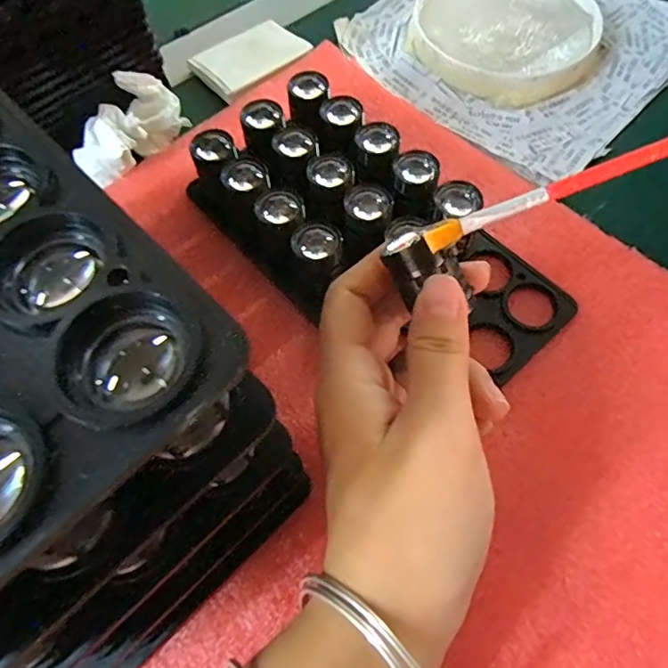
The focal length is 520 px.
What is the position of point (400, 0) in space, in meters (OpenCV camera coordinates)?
(0.048, -0.243, 0.376)

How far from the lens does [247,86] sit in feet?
1.083

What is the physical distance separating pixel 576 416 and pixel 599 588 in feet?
0.224

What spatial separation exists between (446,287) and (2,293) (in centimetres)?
12.5

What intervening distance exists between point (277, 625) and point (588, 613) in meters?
0.117

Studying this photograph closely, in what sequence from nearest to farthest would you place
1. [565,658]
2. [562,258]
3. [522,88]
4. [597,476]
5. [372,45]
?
1. [565,658]
2. [597,476]
3. [562,258]
4. [522,88]
5. [372,45]

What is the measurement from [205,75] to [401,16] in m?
0.146

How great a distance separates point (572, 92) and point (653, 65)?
0.061 m

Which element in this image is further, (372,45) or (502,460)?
(372,45)

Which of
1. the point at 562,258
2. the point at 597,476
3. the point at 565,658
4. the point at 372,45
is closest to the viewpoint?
the point at 565,658

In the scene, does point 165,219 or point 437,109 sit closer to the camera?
point 165,219

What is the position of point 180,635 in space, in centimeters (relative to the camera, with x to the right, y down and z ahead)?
(-5.9, 11.5, 19.7)

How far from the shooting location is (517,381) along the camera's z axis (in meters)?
0.239

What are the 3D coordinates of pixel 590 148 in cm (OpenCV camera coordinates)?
(15.2, -11.0, 30.6)

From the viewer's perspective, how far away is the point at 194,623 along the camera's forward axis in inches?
7.82

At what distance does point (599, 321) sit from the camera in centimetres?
24.8

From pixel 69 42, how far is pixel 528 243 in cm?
26.7

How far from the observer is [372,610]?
5.80 inches

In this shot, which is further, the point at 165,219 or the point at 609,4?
the point at 609,4

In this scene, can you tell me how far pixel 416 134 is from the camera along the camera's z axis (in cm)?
30.7

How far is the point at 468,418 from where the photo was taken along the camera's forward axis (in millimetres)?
157

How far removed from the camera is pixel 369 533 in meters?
0.152

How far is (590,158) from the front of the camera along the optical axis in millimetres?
303
